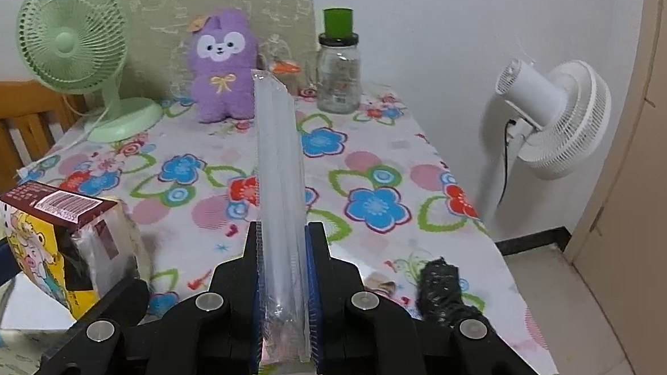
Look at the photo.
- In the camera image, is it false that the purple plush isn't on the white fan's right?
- No.
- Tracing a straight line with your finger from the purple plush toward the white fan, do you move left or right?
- Right.
